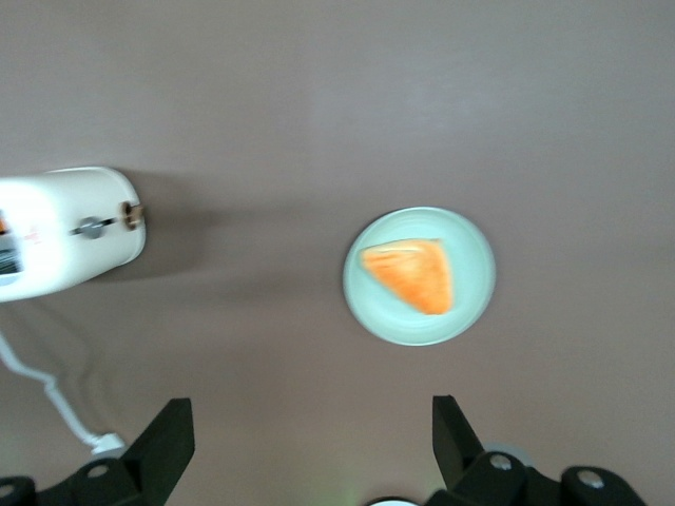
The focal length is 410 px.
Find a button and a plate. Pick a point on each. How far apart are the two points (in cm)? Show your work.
Button: pixel (94, 227), depth ≈ 43.0 cm
Plate: pixel (475, 276), depth ≈ 56.2 cm
Offset in the image plane ≈ 45.2 cm
Depth offset = 56.2 − 43.0 = 13.2 cm
Distance = √(offset in the image plane² + depth offset²) = √(45.2² + 13.2²) = 47.1 cm
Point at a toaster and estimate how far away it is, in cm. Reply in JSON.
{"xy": [64, 231], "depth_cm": 41.5}
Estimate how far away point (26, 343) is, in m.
0.621
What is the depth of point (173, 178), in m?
0.552
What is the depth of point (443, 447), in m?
0.125
